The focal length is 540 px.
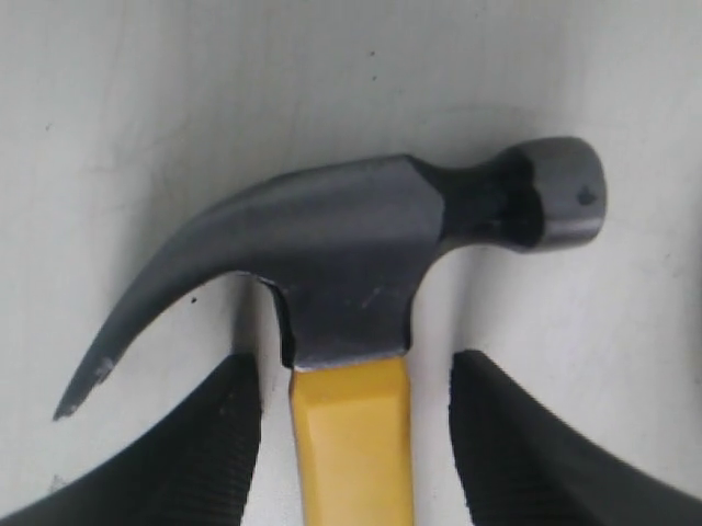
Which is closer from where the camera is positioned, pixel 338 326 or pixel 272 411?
pixel 338 326

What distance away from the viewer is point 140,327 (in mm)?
97

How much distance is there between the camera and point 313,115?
0.114 meters

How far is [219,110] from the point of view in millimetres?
112

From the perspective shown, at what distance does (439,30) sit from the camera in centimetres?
11.4

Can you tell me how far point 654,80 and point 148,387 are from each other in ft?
0.429

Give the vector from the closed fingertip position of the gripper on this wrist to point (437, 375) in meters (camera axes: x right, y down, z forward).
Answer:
(0.019, -0.002, 0.007)

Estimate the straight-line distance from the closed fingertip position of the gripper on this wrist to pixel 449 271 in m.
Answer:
0.035

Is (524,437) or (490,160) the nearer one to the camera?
(524,437)

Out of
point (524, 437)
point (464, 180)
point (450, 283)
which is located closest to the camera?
point (524, 437)

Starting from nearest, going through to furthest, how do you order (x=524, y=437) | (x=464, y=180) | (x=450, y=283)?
(x=524, y=437) → (x=464, y=180) → (x=450, y=283)

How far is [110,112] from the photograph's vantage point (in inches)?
4.32

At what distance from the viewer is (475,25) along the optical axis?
4.50 inches

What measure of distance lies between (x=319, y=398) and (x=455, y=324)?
0.126 ft

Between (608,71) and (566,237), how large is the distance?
4.2 cm

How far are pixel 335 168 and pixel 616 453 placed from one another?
0.103m

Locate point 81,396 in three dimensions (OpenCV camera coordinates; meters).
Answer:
(-0.047, 0.027, 0.096)

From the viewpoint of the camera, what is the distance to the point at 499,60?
116 millimetres

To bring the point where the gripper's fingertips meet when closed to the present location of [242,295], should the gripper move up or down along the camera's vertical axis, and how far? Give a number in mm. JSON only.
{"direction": "up", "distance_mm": 22}

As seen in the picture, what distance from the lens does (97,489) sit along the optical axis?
2.71 inches

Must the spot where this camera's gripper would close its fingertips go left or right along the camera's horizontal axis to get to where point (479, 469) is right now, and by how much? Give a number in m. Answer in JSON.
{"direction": "right", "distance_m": 0.022}

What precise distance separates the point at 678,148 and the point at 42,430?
0.509ft

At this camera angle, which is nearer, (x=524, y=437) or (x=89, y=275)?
(x=524, y=437)

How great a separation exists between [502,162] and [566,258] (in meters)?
0.034

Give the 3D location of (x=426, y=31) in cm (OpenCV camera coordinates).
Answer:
(1.6, -4.4, 11.4)

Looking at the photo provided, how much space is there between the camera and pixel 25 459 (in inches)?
4.77

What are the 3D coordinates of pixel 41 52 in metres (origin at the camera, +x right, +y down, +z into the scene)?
(-0.060, -0.037, 0.107)
